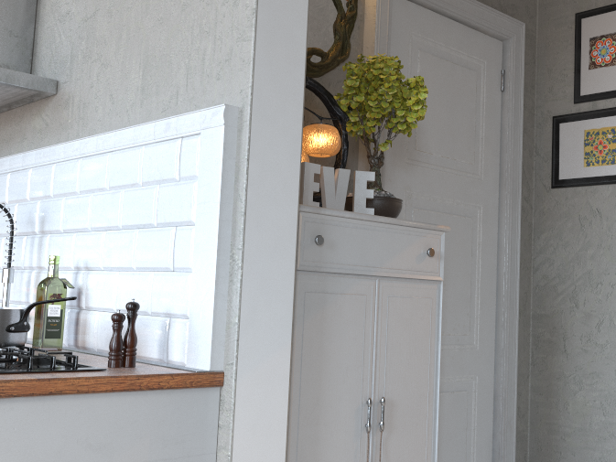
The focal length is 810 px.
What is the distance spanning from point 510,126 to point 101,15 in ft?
5.78

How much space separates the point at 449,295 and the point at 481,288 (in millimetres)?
217

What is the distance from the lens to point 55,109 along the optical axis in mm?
2886

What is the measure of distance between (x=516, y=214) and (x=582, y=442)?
3.28ft

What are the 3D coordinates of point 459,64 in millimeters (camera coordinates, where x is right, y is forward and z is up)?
(623, 3308, 687)

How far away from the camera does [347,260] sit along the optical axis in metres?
2.29

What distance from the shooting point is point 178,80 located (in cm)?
229

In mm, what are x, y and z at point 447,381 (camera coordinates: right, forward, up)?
(550, 3190, -593)

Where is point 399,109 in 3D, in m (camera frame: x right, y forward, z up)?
(0.30, 2.61, 0.39)

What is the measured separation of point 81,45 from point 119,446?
1.50m

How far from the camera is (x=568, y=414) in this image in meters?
3.44

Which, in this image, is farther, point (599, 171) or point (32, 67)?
point (599, 171)

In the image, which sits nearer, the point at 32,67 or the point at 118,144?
the point at 118,144

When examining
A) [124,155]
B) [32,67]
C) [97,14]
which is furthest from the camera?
[32,67]

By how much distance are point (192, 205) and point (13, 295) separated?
1.13 metres

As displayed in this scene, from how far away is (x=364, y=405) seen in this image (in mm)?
2324

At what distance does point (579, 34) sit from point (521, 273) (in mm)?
1097

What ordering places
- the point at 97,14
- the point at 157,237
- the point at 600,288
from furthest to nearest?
the point at 600,288
the point at 97,14
the point at 157,237

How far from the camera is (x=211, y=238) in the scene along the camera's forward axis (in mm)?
2023

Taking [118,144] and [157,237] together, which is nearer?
[157,237]

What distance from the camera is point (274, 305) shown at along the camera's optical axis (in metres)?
2.06

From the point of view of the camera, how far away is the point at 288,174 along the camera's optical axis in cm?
210

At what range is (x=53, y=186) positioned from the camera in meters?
2.73
